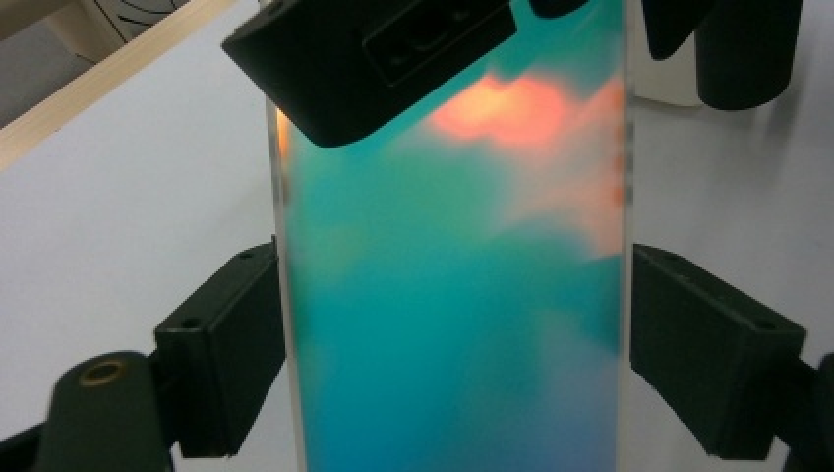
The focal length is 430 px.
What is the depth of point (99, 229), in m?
0.249
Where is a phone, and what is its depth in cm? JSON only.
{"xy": [449, 101], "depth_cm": 7.2}
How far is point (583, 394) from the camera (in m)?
0.082
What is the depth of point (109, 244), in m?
0.241
